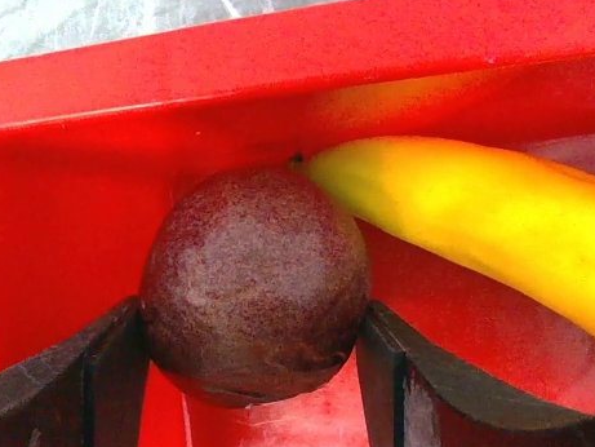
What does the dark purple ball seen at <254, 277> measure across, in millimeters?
Just about 51 mm.
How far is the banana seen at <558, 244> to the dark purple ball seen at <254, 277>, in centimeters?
Roughly 6.5 cm in a straight line.
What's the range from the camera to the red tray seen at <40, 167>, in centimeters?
About 12.5 cm.
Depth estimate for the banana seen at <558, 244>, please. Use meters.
That's 0.120 m.
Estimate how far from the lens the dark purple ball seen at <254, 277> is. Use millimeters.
Maybe 112 mm.
